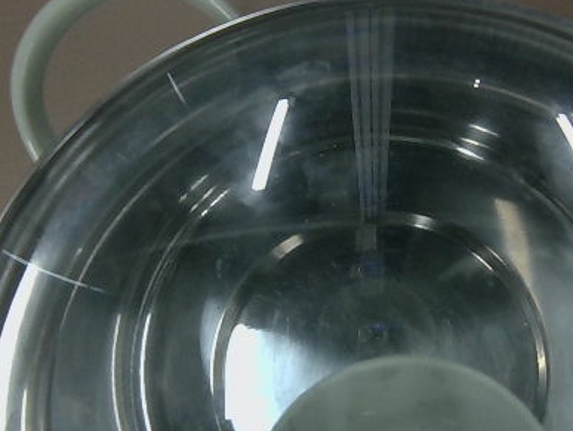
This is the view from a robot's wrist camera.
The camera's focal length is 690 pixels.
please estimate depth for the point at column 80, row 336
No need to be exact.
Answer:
I'd estimate 8 in.
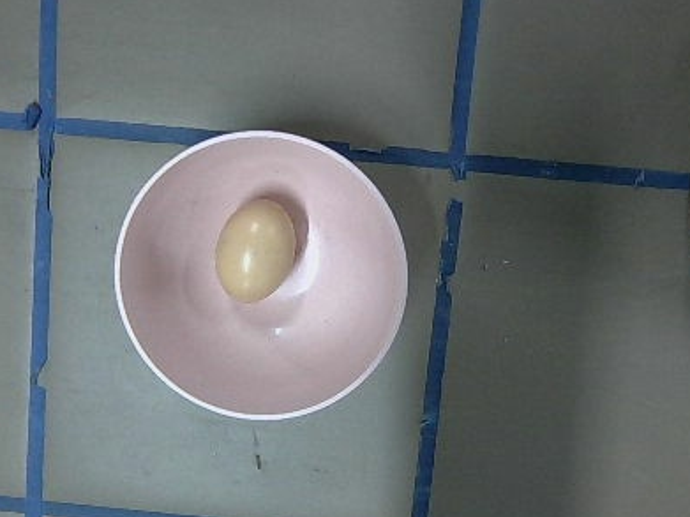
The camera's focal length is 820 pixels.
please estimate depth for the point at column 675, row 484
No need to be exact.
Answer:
I'd estimate 19 in.
